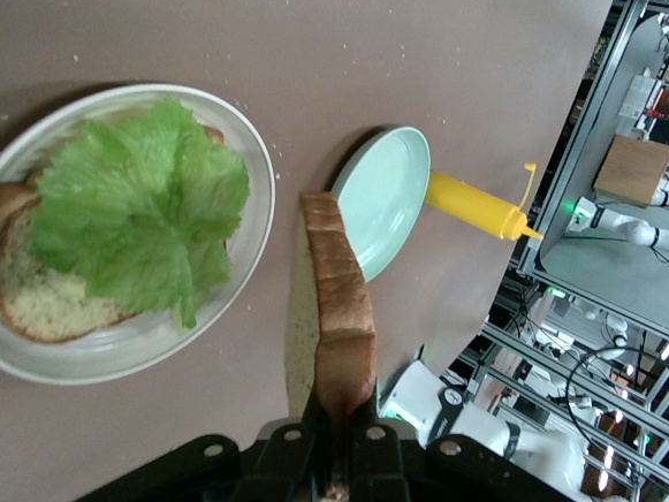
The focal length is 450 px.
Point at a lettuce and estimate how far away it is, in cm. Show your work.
Position in the image: (141, 212)
Opposite edges: (86, 291), (202, 129)
Size in pixels = √((202 - 86)² + (291 - 129)²) = 199 px
Real size ≈ 11.5 cm
Depth = focal length · real size / size in pixels = 450 · 11.5 / 199 = 26.0 cm
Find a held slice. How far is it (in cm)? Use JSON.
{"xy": [341, 317], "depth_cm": 14.0}
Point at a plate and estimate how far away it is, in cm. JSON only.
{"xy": [144, 359], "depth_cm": 32.6}
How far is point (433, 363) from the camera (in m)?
1.231
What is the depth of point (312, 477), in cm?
11.6
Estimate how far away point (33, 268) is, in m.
0.234
